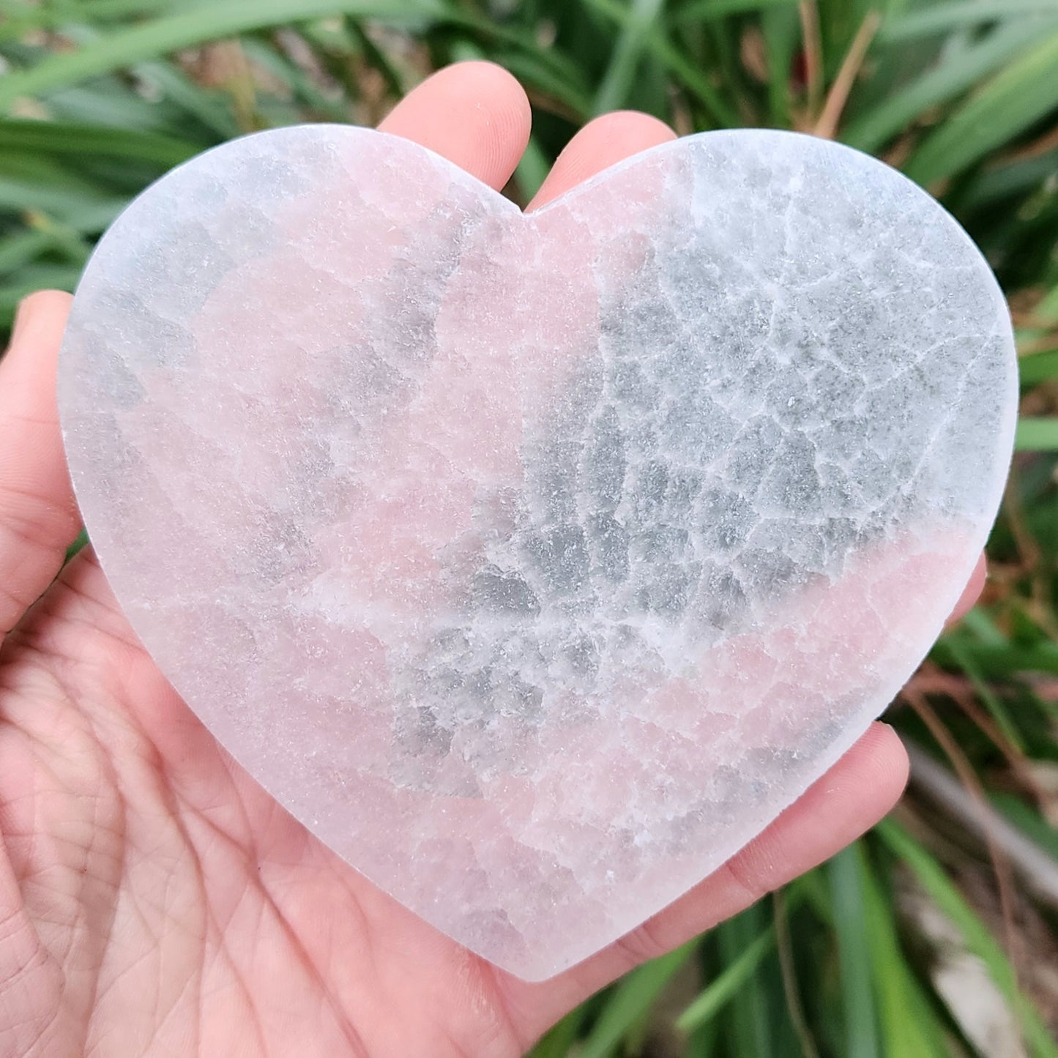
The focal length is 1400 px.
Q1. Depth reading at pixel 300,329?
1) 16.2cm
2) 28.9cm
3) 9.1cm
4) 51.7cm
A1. 1

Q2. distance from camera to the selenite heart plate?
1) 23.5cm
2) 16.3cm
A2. 2

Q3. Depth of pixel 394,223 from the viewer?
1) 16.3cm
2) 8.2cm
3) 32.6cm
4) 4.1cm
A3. 1

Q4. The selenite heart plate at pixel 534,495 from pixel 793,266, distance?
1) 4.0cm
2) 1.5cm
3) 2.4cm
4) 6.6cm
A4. 1

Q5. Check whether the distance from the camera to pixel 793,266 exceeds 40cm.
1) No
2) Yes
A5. 1

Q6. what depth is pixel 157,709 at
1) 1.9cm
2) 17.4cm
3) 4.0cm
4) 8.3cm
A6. 2

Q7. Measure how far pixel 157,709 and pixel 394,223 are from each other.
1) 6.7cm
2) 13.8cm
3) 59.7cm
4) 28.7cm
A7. 1

